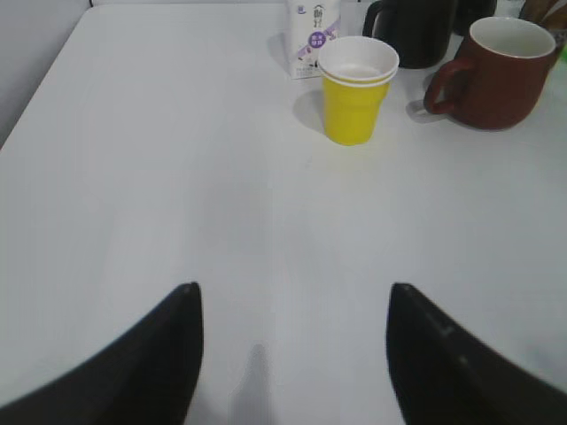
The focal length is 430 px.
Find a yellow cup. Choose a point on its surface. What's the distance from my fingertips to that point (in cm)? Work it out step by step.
Where the fingertips would meet: at (293, 326), depth: about 12.0 cm
Yellow cup: at (359, 65), depth: about 42.3 cm
Ahead = object depth - fingertip depth = 42.3 - 12.0 = 30.3 cm
Right of the fingertips: about 7.1 cm
Down from the fingertips: about -16.3 cm
Distance = sqrt(ahead^2 + right^2 + down^2) = sqrt(30.3^2 + 7.1^2 + (-16.3)^2) = 35.1 cm
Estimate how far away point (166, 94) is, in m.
0.494
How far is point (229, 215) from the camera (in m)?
0.374
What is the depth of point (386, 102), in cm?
48.2
